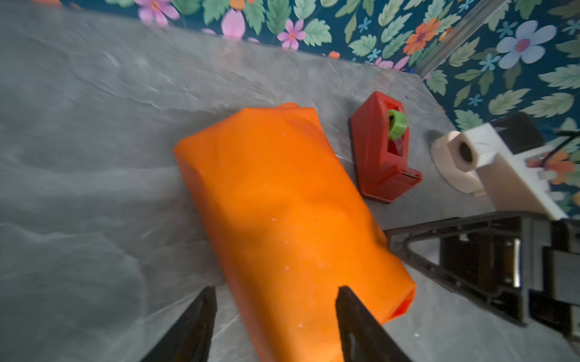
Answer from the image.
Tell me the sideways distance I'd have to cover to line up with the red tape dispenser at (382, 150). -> Looks like 5.9 inches to the right.
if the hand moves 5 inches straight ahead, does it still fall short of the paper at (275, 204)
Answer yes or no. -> No
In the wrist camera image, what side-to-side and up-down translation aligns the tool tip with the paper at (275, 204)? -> Move 0.1 inches to the left and 0.2 inches up.
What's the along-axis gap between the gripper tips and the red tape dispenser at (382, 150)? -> The red tape dispenser at (382, 150) is 8.4 inches ahead.
